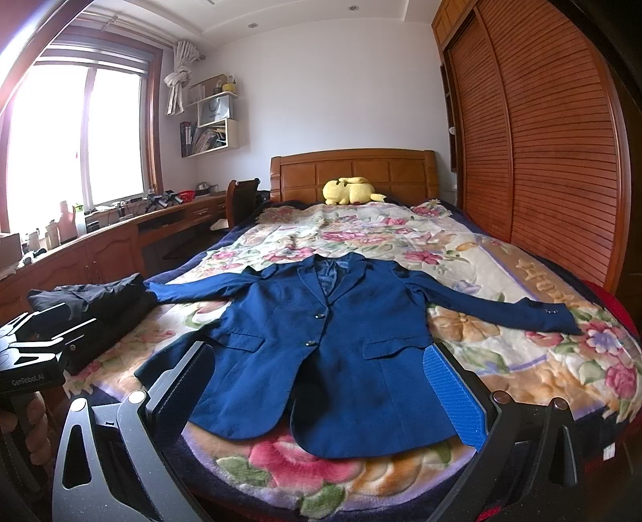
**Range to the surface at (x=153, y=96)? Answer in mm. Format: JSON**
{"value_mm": 1362}

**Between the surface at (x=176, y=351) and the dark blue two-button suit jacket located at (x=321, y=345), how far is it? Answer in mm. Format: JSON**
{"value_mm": 261}

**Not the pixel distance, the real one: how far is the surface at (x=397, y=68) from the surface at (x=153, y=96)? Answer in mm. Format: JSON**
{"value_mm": 2158}

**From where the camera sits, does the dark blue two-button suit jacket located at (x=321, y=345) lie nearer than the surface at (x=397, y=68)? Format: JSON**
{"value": true}

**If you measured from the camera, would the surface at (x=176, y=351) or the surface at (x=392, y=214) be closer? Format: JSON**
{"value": "surface at (x=176, y=351)"}

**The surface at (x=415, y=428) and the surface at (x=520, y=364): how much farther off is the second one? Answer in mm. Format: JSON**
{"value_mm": 67}

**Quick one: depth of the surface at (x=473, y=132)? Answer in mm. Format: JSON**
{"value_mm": 1157}

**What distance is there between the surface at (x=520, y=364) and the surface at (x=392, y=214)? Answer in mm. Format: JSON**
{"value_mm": 1332}

